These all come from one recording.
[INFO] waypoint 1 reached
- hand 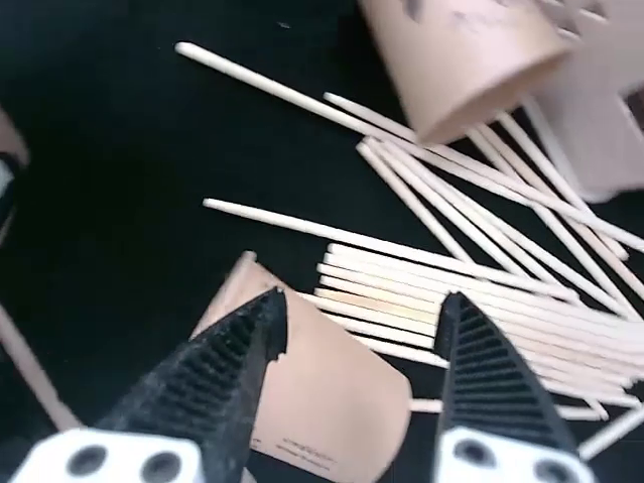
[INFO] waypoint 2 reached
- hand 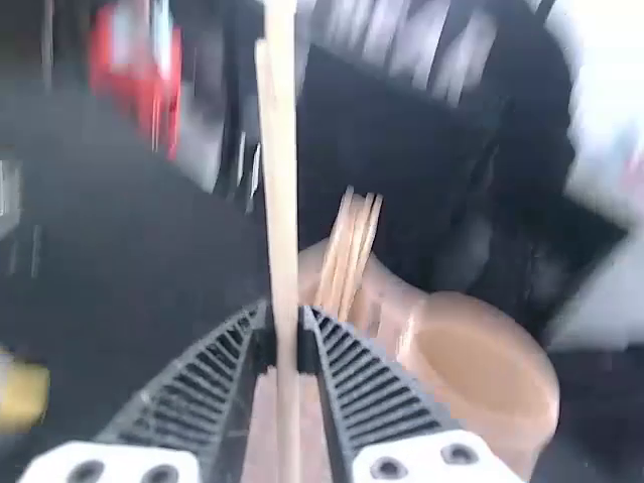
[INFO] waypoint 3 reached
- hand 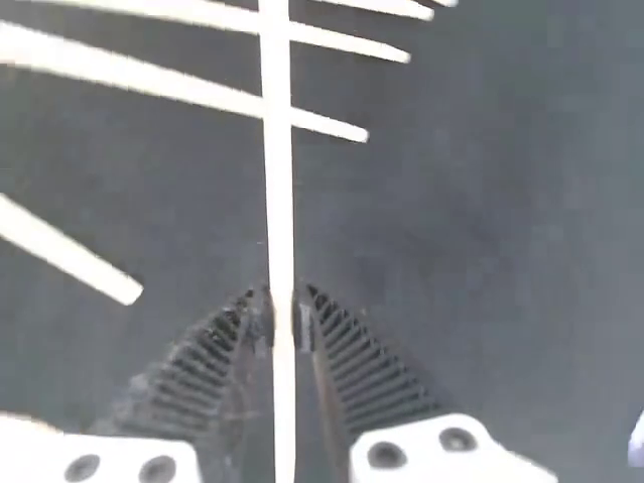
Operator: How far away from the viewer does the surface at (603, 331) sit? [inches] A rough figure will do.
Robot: 10
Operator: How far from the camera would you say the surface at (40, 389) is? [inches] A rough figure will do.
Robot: 7
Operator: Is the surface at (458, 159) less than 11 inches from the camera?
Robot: yes
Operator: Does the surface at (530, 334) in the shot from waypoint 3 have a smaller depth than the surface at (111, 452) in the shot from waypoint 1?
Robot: no
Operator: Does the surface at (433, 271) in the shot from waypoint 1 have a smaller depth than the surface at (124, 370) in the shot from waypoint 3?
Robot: no
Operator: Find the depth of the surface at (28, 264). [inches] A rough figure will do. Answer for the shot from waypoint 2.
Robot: 15
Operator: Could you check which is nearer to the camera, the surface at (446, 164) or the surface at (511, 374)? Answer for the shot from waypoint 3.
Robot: surface at (446, 164)
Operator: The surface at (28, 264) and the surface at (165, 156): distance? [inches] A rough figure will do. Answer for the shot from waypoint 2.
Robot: 9
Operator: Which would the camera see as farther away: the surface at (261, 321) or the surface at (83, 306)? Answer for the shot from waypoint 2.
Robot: surface at (83, 306)
